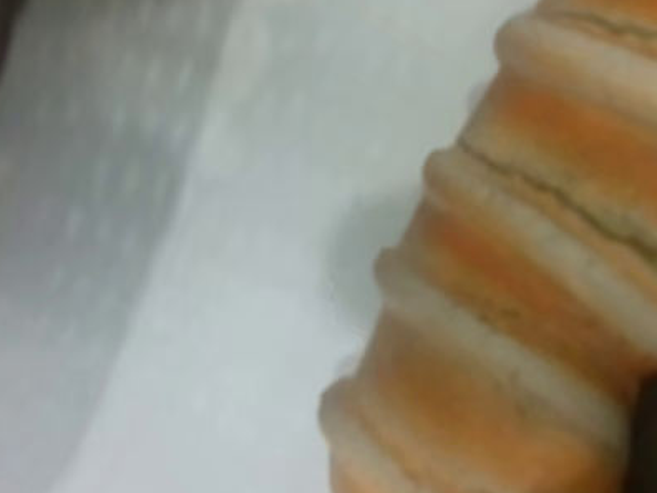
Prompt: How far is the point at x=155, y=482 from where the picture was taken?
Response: Relative to the camera, the point at x=155, y=482 sits at a depth of 18.8cm.

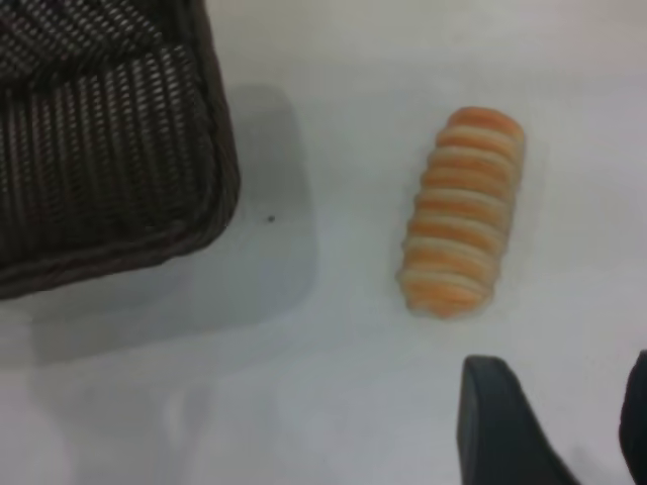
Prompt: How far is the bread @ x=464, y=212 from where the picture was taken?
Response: Relative to the camera, the bread @ x=464, y=212 sits at a depth of 38.4cm.

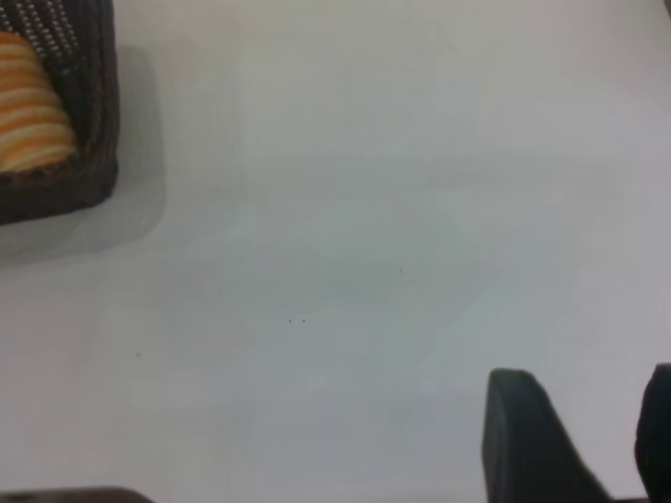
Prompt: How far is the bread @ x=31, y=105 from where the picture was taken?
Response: Relative to the camera, the bread @ x=31, y=105 sits at a depth of 45.9cm.

